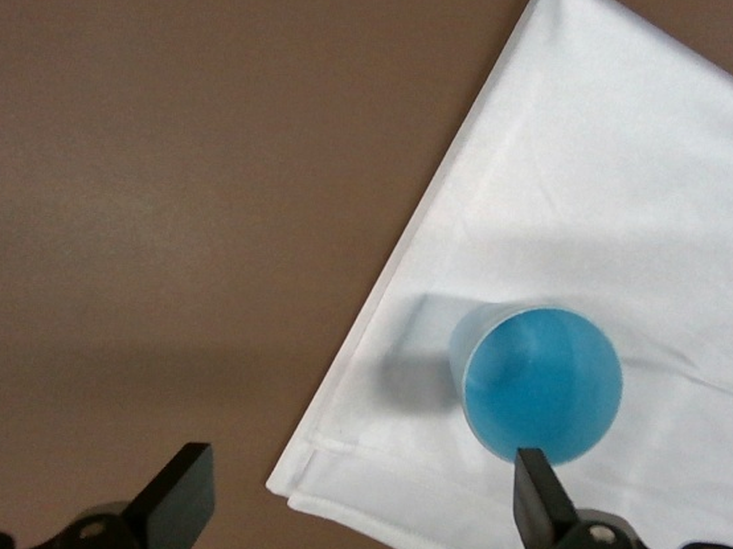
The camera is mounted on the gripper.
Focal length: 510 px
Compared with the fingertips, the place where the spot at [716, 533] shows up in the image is lower.
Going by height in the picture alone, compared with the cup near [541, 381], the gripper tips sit lower.
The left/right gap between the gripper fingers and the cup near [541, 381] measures 9.6 centimetres right.
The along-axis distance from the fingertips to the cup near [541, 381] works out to 13.9 centimetres.
